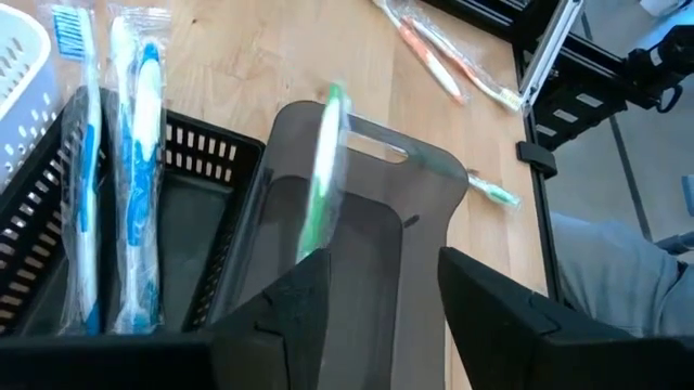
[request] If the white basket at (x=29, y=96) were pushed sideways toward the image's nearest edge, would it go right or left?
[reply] left
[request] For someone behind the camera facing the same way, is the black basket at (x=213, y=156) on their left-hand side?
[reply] yes
